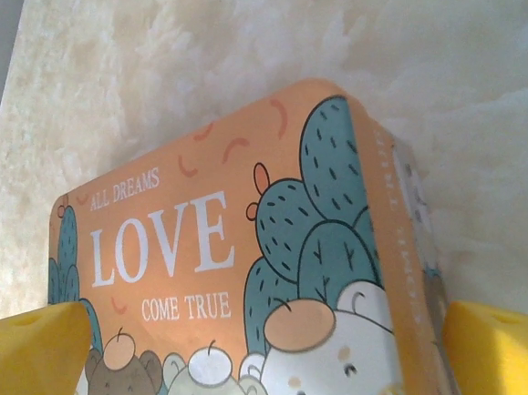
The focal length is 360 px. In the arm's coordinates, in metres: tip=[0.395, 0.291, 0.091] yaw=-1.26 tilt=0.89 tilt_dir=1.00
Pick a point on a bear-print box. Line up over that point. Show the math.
Bear-print box: pixel (253, 262)
Spot straight below the gripper: (280, 317)
Gap right in the picture ≈ -0.009 m
Gap up in the picture ≈ 0.014 m
Picture right, in the arm's axes = (cos(yaw), sin(yaw)) = (cos(-1.26), sin(-1.26)) = (0.306, -0.952)
Picture up, in the arm's axes = (-sin(yaw), cos(yaw)) = (0.952, 0.306)
Move = gap right · picture right + gap up · picture up = -0.009 · (0.306, -0.952) + 0.014 · (0.952, 0.306) = (0.011, 0.013) m
Goal = tip + move = (0.395, 0.291) + (0.011, 0.013) = (0.406, 0.304) m
Distance to move = √(0.011² + 0.013²) = 0.017 m
Already lined up (within 0.02 m)? 0.017 < 0.02, so yes
